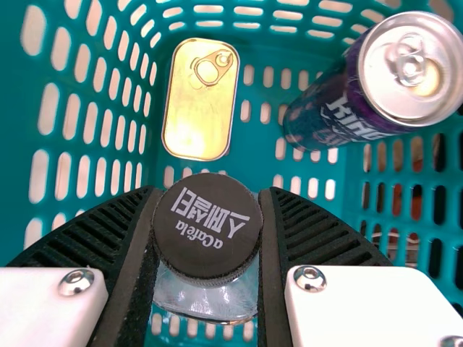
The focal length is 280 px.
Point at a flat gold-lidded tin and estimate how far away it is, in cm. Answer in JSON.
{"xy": [201, 99], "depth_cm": 23.3}
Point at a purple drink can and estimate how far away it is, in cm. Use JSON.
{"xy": [343, 93], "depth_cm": 14.6}
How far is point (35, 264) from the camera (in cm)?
7.7
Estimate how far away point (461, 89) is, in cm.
13.5
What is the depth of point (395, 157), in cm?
22.1
